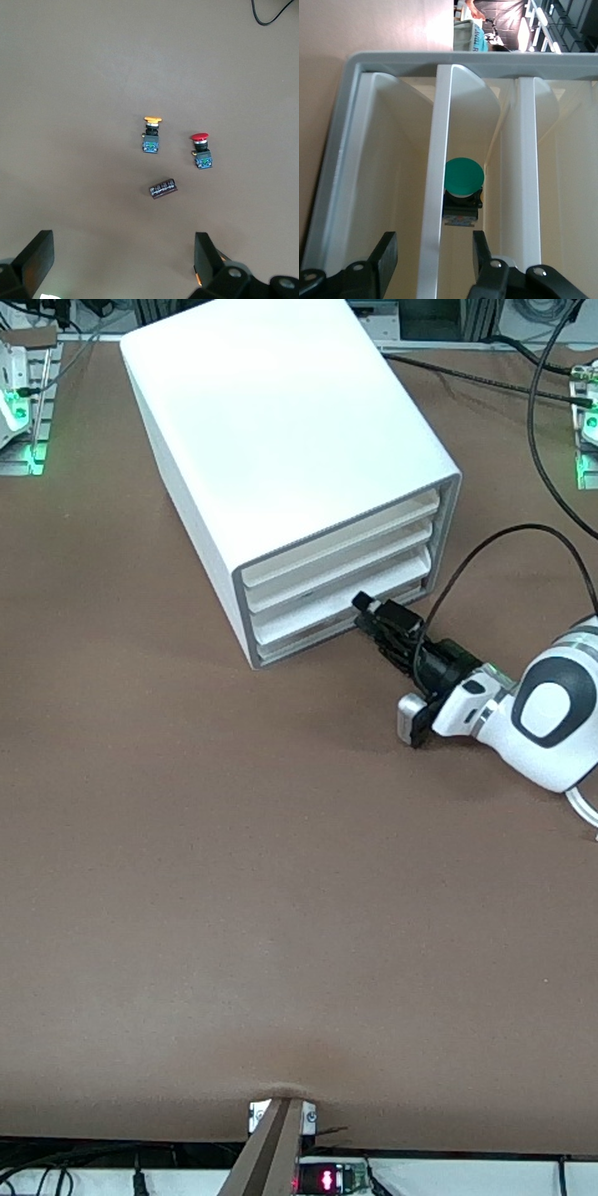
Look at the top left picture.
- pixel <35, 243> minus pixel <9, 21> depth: -39.1 cm.
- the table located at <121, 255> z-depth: 61.5 cm.
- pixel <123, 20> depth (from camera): 52.6 cm.
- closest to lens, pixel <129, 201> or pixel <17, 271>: Pixel <17, 271>.
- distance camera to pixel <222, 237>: 61.3 cm.
